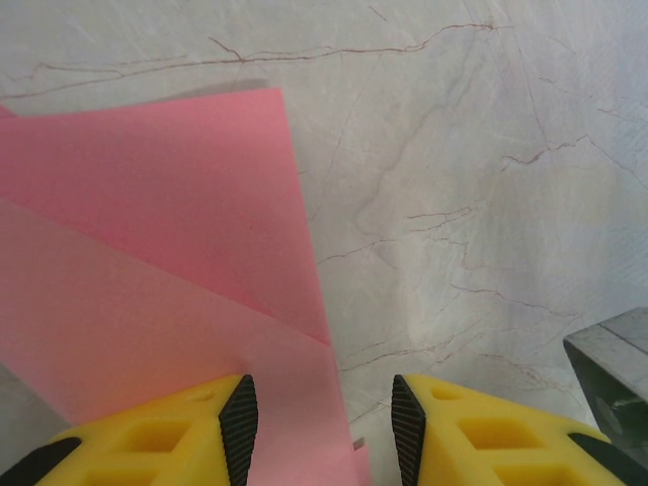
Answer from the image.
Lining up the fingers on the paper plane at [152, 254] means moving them 3.4 centimeters left and 3.6 centimeters up.
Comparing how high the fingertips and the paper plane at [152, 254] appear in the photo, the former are lower.
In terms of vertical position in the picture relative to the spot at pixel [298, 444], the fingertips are further up.
